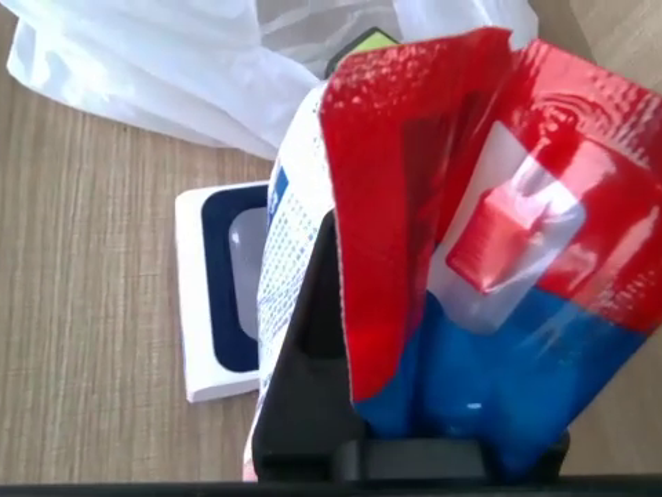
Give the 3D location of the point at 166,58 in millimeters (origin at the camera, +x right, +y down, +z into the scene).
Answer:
(-86, -99, 231)

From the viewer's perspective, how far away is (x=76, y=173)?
24.9 cm

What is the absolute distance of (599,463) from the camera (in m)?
0.266

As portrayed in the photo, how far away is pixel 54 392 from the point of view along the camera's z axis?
208 millimetres

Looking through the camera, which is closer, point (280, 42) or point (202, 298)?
point (202, 298)

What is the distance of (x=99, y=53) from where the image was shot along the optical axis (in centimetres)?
23.1

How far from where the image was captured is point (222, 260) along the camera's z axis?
22.3cm

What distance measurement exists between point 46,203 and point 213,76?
4.44 inches

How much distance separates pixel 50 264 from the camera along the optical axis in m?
0.228

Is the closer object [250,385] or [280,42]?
[250,385]

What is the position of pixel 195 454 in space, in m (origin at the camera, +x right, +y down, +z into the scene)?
(-0.065, 0.098, 0.213)

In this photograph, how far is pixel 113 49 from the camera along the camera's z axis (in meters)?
0.227

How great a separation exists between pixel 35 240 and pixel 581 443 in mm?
330

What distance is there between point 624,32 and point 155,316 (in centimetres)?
41.0

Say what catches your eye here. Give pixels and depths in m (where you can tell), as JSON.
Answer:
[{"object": "packet", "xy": [476, 262]}, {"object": "scanner", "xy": [221, 298], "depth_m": 0.218}]

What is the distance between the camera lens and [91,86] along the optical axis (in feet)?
0.825

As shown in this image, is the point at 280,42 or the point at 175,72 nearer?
the point at 175,72

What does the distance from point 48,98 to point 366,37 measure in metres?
0.203
